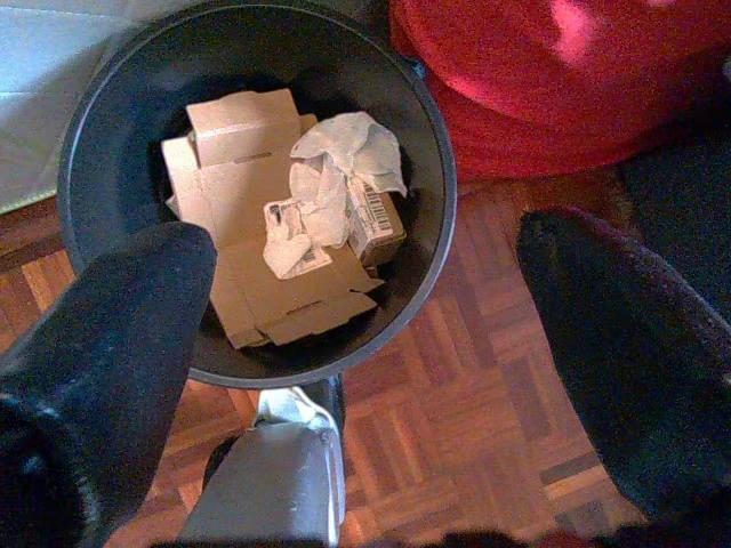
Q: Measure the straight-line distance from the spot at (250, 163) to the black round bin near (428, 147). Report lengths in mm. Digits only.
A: 181
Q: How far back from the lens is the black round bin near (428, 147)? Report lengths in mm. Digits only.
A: 377
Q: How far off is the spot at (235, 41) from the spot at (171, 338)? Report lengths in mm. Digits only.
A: 379
